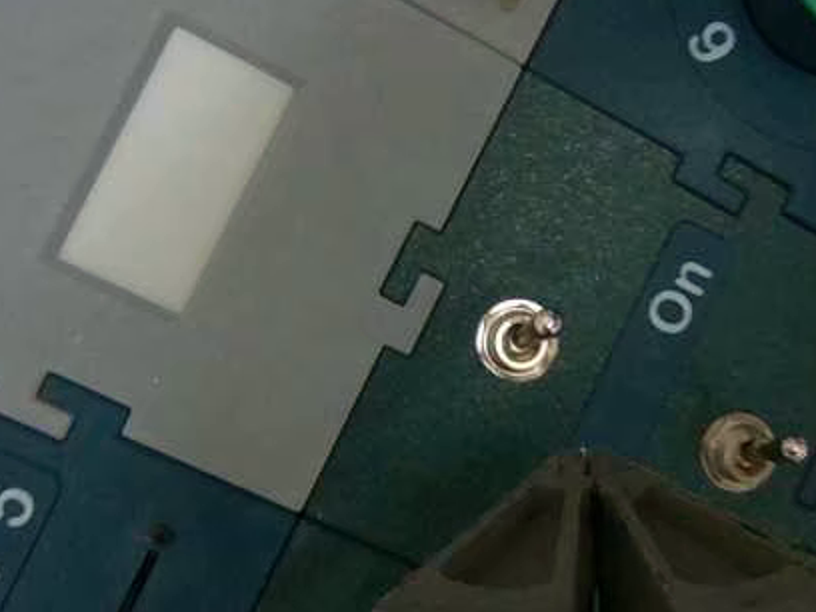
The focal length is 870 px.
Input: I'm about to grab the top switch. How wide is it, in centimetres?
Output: 1.7 centimetres
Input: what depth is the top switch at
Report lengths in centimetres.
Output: 17.6 centimetres
